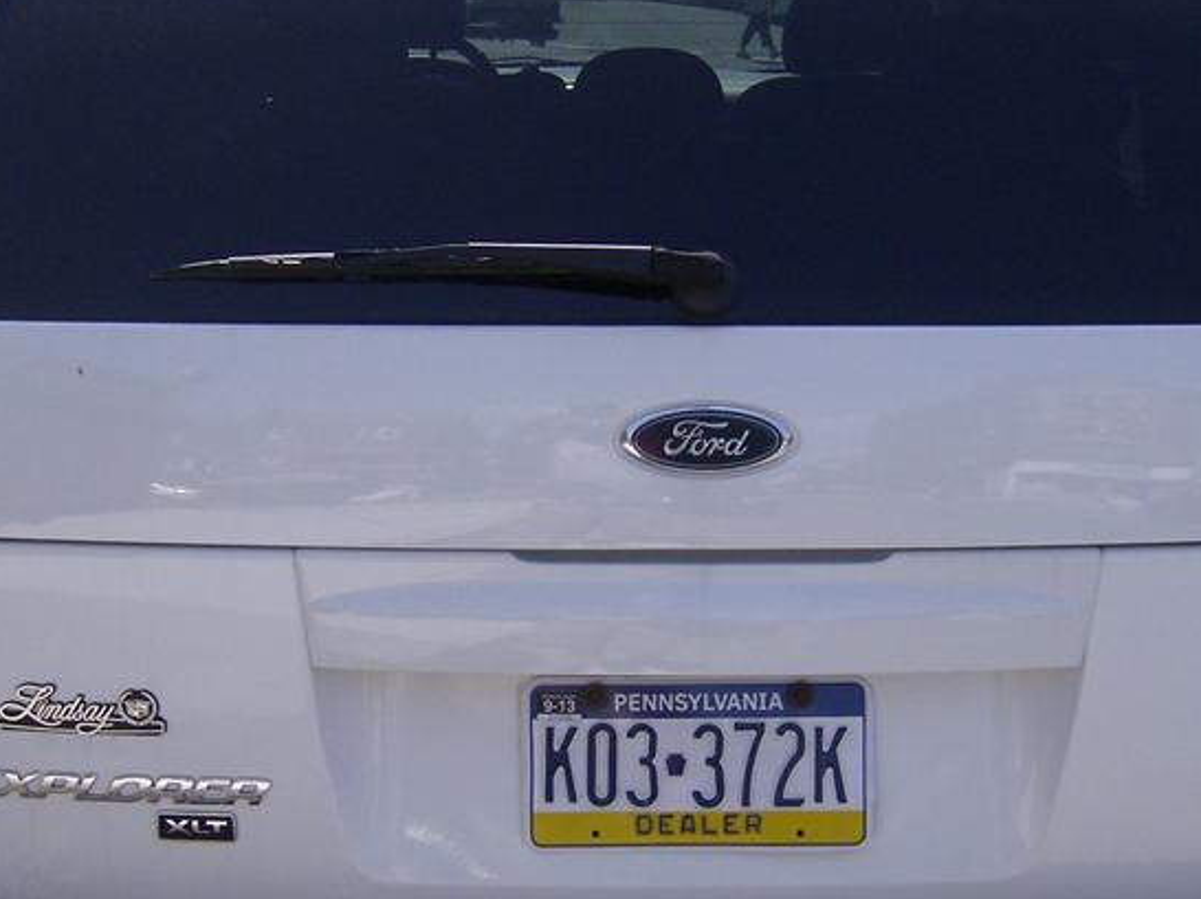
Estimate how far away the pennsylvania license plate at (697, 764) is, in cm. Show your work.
Edges: (529, 766), (868, 764)
Actual size ≈ 29.4 cm
Size in the image = √((868 - 529)² + (766 - 764)²) = 339 px
Focal length ≈ 2350 px
Depth = focal length × actual size / size in the image = 2350 × 29.4 / 339 = 203.8 cm
